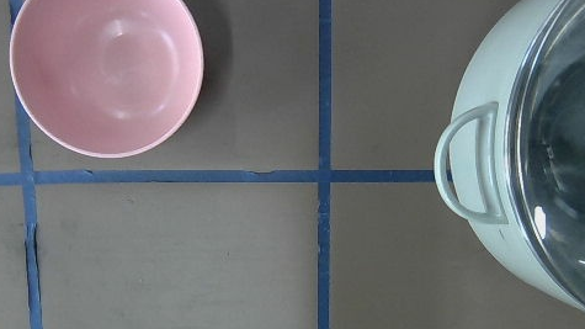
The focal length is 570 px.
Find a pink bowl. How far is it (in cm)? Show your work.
Location: (106, 54)
Edge pixels: (10, 59), (202, 59)
Apparent size = 202 - 10 = 192 px
Real size ≈ 13.4 cm
Depth = focal length × real size / apparent size = 570 × 13.4 / 192 = 39.8 cm
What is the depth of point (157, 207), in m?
0.466
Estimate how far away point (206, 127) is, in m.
0.458
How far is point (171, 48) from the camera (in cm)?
43.6
